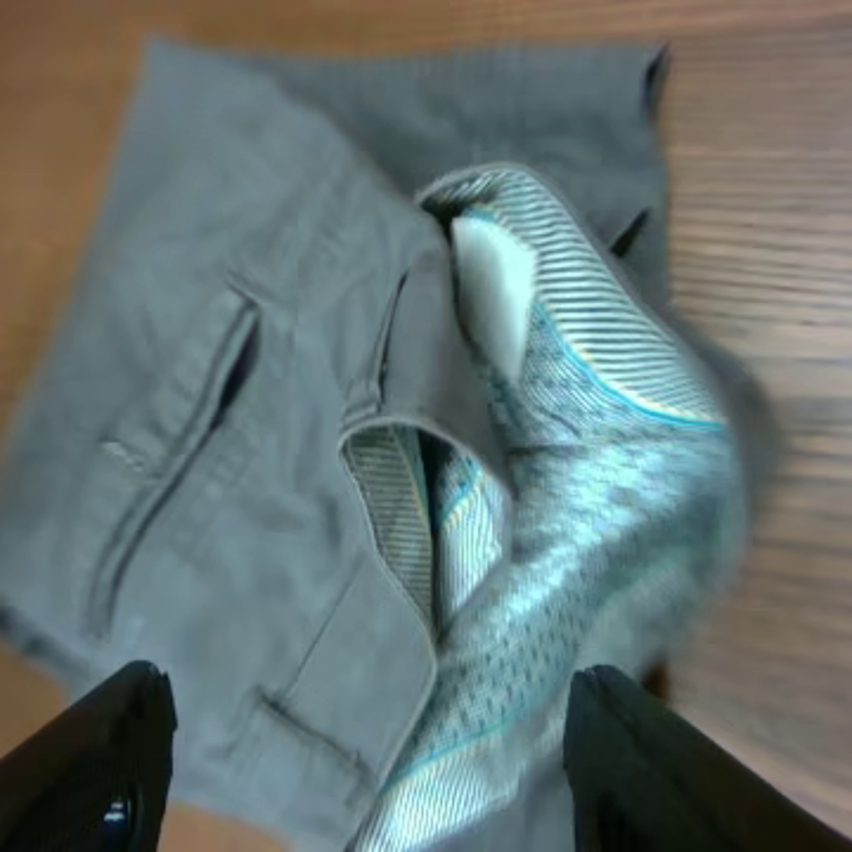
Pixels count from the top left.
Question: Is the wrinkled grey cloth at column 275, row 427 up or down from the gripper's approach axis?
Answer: down

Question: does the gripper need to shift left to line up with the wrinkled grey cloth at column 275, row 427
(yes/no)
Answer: yes

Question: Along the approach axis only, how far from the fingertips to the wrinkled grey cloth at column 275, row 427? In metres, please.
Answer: approximately 0.131 m

